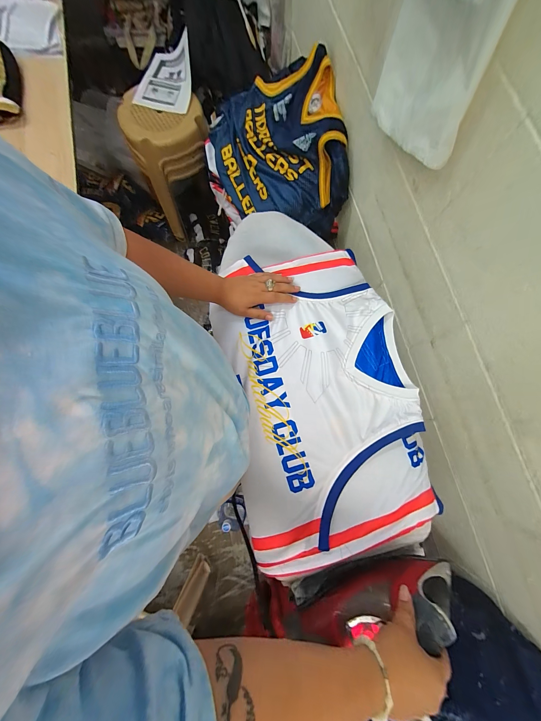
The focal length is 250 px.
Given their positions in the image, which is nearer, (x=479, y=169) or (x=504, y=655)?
(x=479, y=169)

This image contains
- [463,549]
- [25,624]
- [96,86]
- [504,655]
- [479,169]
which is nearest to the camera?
[25,624]

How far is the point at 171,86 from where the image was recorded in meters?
0.964

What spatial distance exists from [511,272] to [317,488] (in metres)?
0.481

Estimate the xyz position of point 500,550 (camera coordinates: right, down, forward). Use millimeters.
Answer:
(502, 415, 547)

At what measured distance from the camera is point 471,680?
46.4 centimetres

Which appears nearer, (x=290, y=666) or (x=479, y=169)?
(x=290, y=666)

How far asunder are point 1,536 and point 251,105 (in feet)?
3.829

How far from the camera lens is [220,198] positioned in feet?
3.199

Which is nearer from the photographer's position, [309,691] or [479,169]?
[309,691]

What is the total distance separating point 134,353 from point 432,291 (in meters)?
0.613

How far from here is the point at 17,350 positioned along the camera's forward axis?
0.140 meters

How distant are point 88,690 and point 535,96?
0.723 m

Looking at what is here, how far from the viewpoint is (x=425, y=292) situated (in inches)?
22.91

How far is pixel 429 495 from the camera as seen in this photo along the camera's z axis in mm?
471

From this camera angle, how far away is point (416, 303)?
62.8 centimetres

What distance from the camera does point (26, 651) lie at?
9.8 cm

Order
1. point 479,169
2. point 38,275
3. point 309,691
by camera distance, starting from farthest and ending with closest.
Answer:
point 479,169, point 309,691, point 38,275

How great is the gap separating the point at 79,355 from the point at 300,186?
85.5 centimetres

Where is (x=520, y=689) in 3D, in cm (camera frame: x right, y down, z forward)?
(45.0, 59.1, 45.1)

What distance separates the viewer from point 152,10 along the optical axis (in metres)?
1.070

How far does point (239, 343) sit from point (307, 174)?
24.33 inches

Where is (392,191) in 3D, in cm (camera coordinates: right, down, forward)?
(29.0, -40.1, 59.6)
